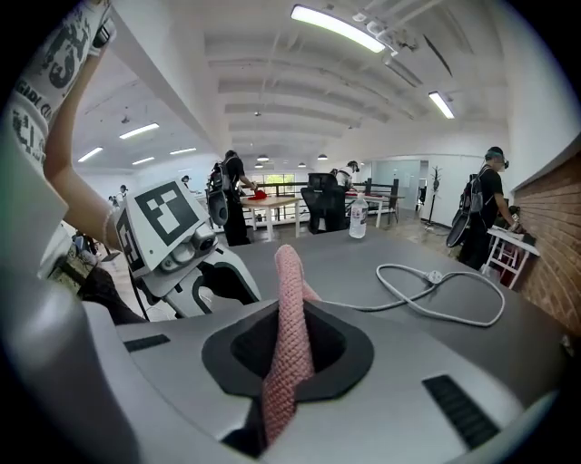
Can you tell how far the point at <204, 123> is from the camera? Round it. Reply in plain English.
Answer: The z-distance from the camera to the point at <204, 123> is 2.0 metres.
How far away does the point at <267, 270> sit from the point where this was shot? Round it. Reply in plain English.
Answer: In this image, the depth of the point at <267, 270> is roughly 0.4 metres.
Between the point at <379, 135> and the point at <371, 306>, which is at greater depth? Reply in plain English.
Answer: Checking the point at <379, 135> against the point at <371, 306>, the farther from the camera turns out to be the point at <379, 135>.
If I'm looking through this camera, how far away is the point at <385, 255>? Round it. Reply in plain English.
Answer: Looking through the camera, the point at <385, 255> is about 0.4 metres away.
Looking at this photo, is the point at <306, 121> or the point at <257, 228> farther from where the picture was taken? Reply in plain English.
Answer: Out of the point at <306, 121> and the point at <257, 228>, the one further from the camera is the point at <306, 121>.
Tell me how far it is between the point at <371, 306> and the point at <379, 135>. Round it. Reply in plain English.
Answer: The Euclidean distance from the point at <371, 306> to the point at <379, 135> measures 6.3 metres.
Estimate the distance that separates the point at <204, 123> and the point at <267, 270>. Round it. Reply in plain English.
Answer: The point at <267, 270> lies at a distance from the point at <204, 123> of about 3.2 metres.
